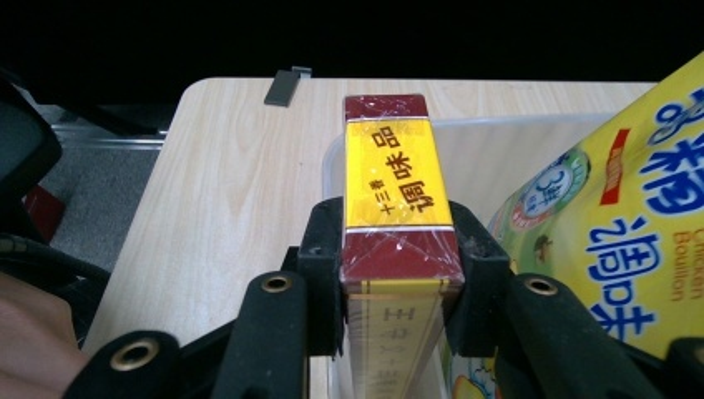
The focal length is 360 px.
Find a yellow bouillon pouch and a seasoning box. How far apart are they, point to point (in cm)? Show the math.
Yellow bouillon pouch: pixel (613, 225), depth ≈ 11.0 cm
Seasoning box: pixel (397, 195), depth ≈ 8.2 cm
Difference across the image ≈ 7.1 cm
Depth difference = 11.0 − 8.2 = 2.8 cm
Distance = √(difference across the image² + depth difference²) = √(7.1² + 2.8²) = 7.6 cm
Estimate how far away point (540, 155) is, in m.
0.20
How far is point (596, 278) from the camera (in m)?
0.11
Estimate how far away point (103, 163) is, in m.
1.09
